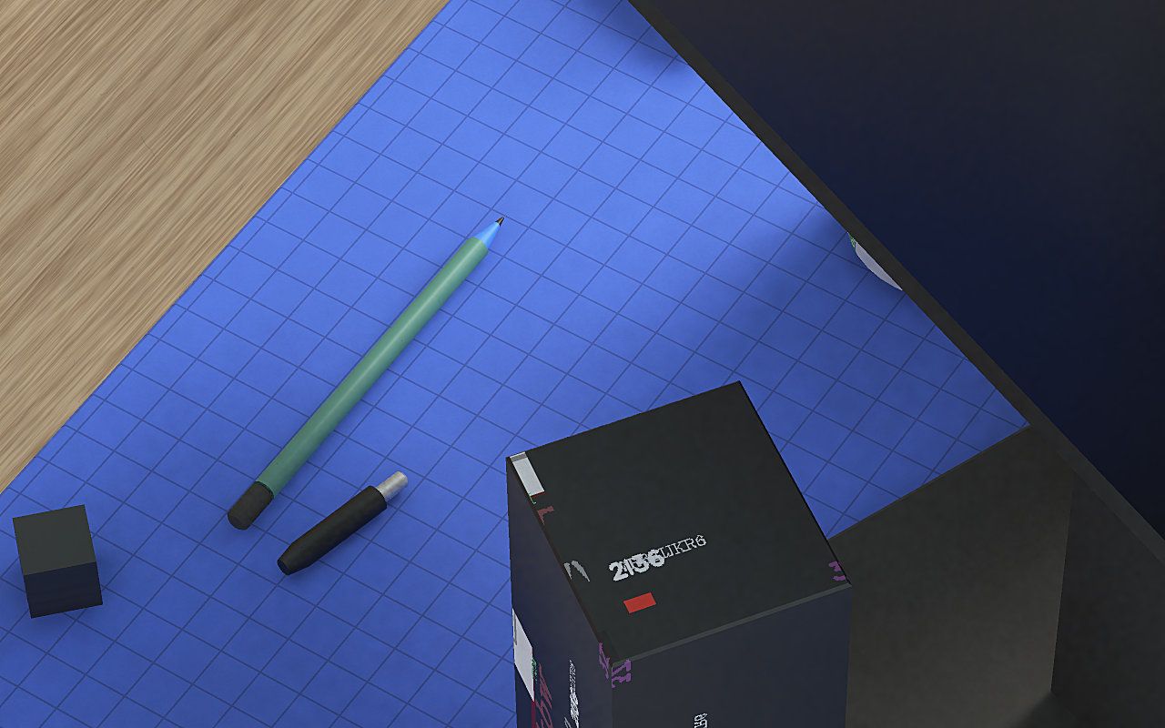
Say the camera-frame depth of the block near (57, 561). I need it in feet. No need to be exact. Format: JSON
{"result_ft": 5}
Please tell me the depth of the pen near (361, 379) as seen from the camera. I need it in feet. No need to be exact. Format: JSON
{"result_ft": 5}
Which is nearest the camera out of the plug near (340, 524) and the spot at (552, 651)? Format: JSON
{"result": "spot at (552, 651)"}
